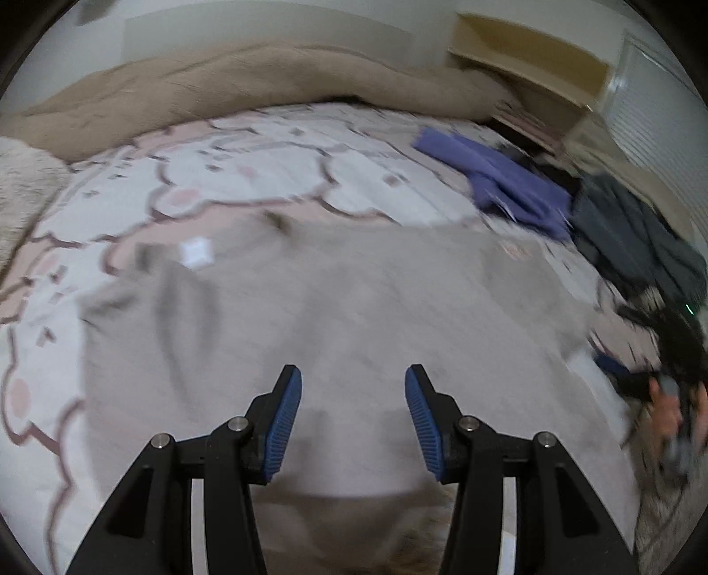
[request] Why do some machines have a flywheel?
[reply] A flywheel stores rotational energy, which helps keep the machine's speed steady.
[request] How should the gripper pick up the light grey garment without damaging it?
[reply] Pinch a fold of the fabric gently and lift slowly so it doesn't snag or stretch.
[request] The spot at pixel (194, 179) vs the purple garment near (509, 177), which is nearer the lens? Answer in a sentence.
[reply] In the depth comparison of the spot at pixel (194, 179) and the purple garment near (509, 177), the closer one is the spot at pixel (194, 179).
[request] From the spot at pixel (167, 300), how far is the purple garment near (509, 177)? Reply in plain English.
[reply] Straight-line distance, the spot at pixel (167, 300) to the purple garment near (509, 177): 62.2 cm.
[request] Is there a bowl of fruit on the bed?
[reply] No, there isn't any bowl of fruit on the bed.
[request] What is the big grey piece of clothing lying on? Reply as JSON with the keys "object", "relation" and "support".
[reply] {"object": "grey garment", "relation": "on", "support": "patterned bedding"}
